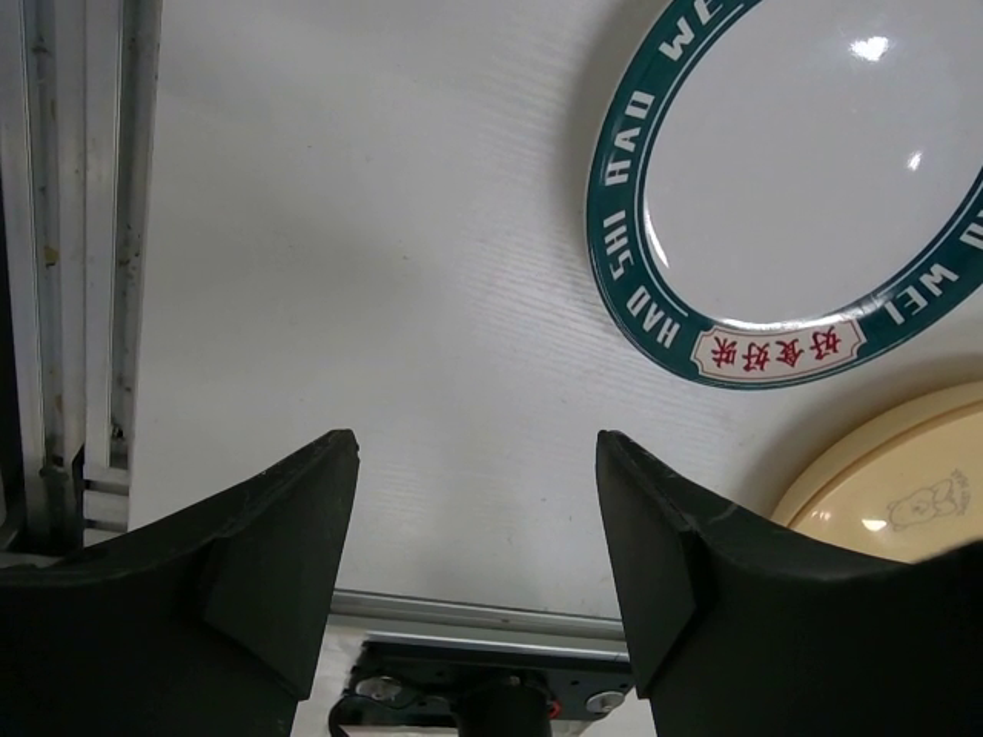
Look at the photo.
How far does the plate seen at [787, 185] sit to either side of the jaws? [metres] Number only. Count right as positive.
0.113
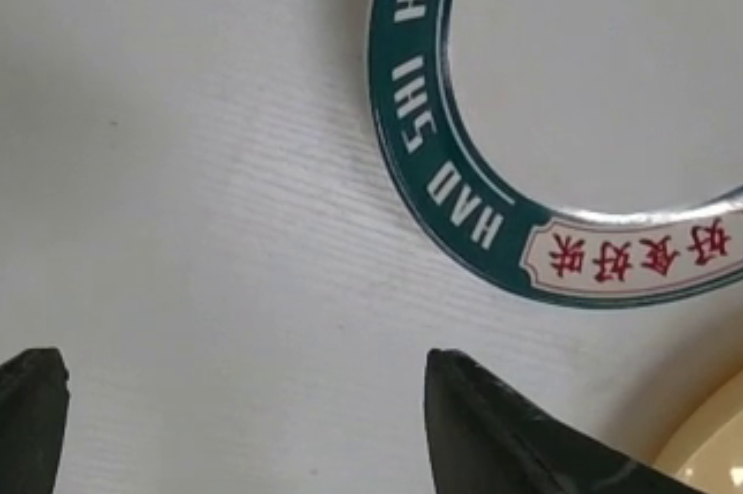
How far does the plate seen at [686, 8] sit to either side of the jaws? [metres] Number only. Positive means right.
0.115
